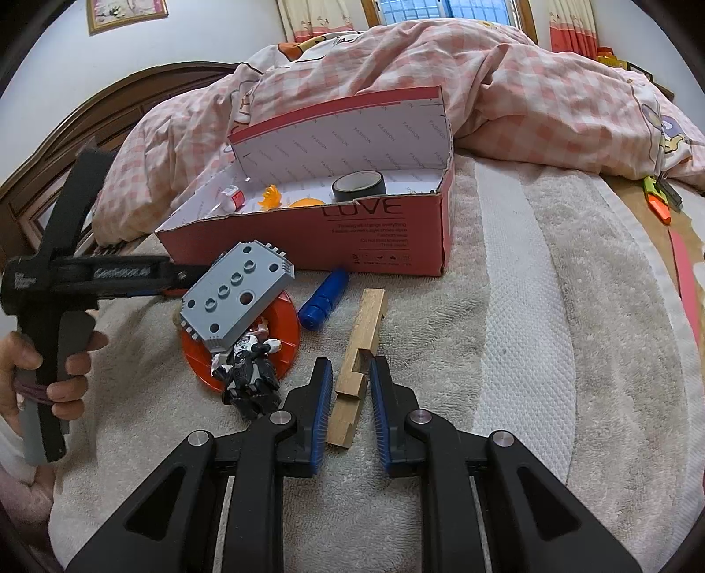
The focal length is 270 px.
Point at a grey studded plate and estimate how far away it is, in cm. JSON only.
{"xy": [237, 295], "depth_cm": 12.9}
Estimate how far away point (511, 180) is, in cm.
21.2
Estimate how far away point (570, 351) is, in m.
0.096
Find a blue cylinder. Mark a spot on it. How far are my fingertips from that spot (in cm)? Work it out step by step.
Where the fingertips would meet: pixel (355, 370), depth ≈ 12.9 cm
Blue cylinder: pixel (323, 299), depth ≈ 14.3 cm
Ahead = object depth − fingertip depth = 14.3 − 12.9 = 1.4 cm
Right of the fingertips ≈ -1.7 cm
Down from the fingertips ≈ -3.5 cm
Straight-line distance = √(ahead² + right² + down²) = √(1.4² + (-1.7)² + (-3.5)²) = 4.1 cm
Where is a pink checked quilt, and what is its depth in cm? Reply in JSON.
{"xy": [529, 97], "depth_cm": 16.6}
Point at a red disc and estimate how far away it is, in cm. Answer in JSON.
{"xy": [287, 326], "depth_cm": 13.7}
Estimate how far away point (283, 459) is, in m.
0.064
